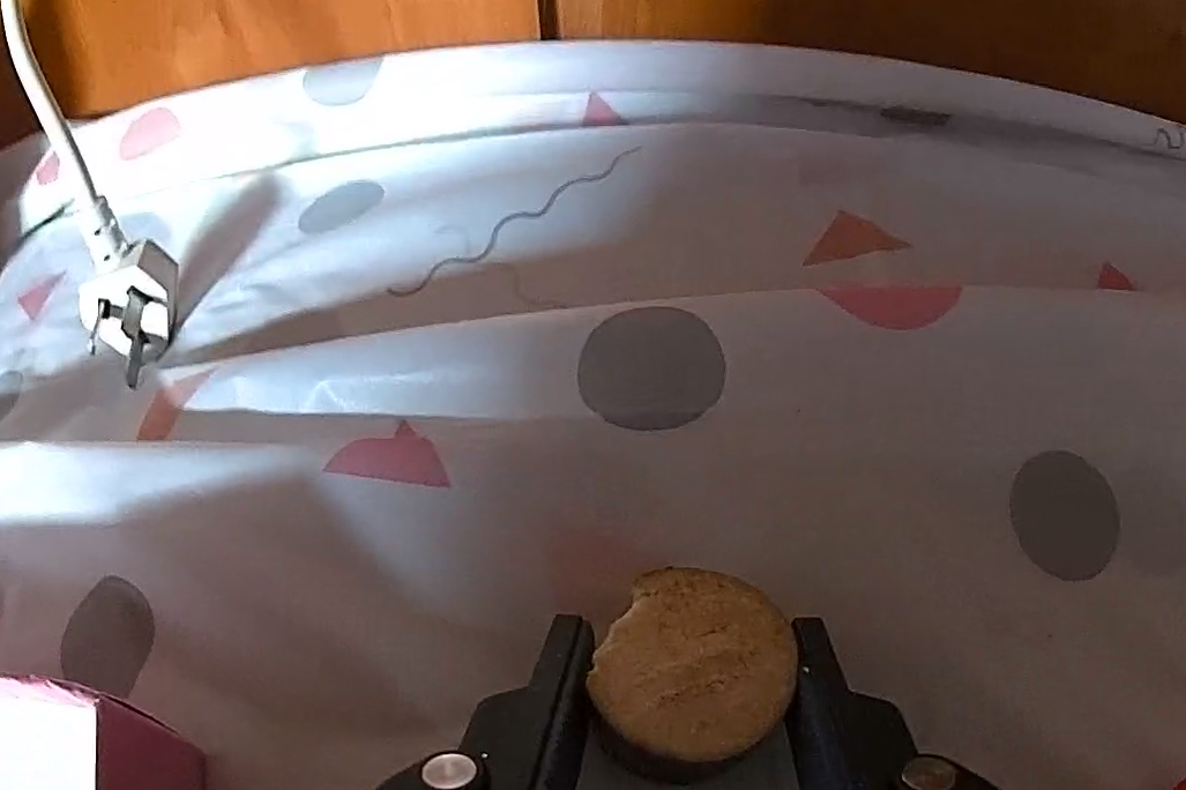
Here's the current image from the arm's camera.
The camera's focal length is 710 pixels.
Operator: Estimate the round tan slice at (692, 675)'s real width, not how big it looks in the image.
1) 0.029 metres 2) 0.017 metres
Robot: 1)
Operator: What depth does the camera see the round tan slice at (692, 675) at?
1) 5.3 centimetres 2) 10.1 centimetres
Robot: 2)
